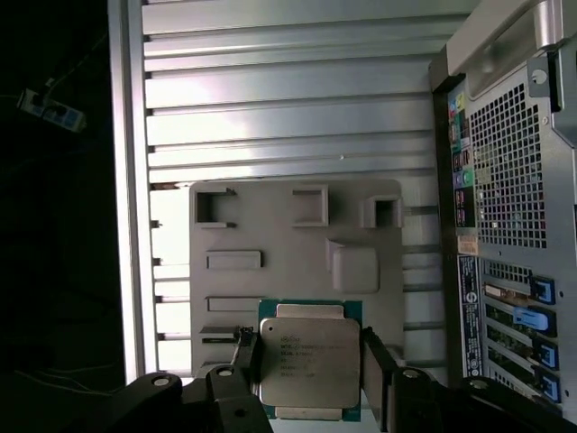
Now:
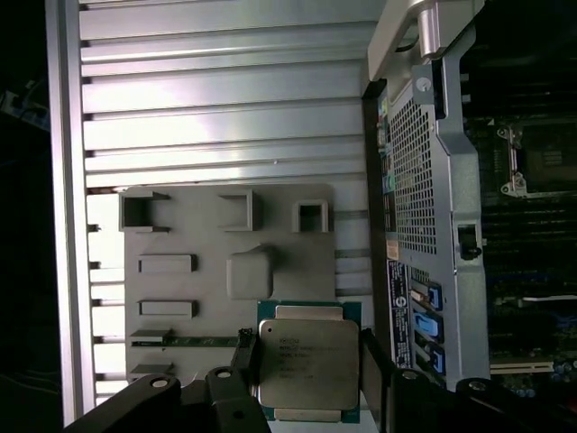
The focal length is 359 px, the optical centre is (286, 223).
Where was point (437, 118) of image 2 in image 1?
[552, 111]
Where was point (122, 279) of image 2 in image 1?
[187, 275]
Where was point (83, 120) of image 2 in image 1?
[146, 115]
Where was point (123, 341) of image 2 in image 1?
[189, 338]
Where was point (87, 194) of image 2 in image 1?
[149, 190]
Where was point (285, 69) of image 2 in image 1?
[351, 63]
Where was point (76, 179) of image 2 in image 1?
[139, 174]
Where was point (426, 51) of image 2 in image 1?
[544, 43]
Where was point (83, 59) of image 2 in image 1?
[146, 54]
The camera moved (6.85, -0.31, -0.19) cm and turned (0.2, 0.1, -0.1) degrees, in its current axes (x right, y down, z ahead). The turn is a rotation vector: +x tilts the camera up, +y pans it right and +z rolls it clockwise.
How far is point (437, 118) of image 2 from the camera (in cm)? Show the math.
Same point in image 1: (552, 111)
Lens distortion: small
Without the rotation = (552, 111) rotated by (-0.2, -0.1, 0.1) degrees = (551, 113)
Shift in x = 551 − 437 = 114 px
Pixels from centre = 551 − 286 = 265 px
Depth = (focal length × move right − pixels from centre × move ahead) ÷ shift = (359 × 6.85 − 265 × (-0.19)) ÷ 114 = (2459.15 − (-50.35)) ÷ 114 = 2509.5 ÷ 114 = 22.0 cm
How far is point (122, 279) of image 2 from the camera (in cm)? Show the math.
Same point in image 1: (187, 275)
Lens distortion: small
Without the rotation = (187, 275) rotated by (-0.2, -0.1, 0.1) degrees = (186, 276)
Shift in x = 186 − 122 = 64 px
Pixels from centre = 186 − 286 = -100 px
Depth = (focal length × move right − pixels from centre × move ahead) ÷ shift = (359 × 6.85 − (-100) × (-0.19)) ÷ 64 = (2459.15 − 19) ÷ 64 = 2440.15 ÷ 64 = 38.1 cm
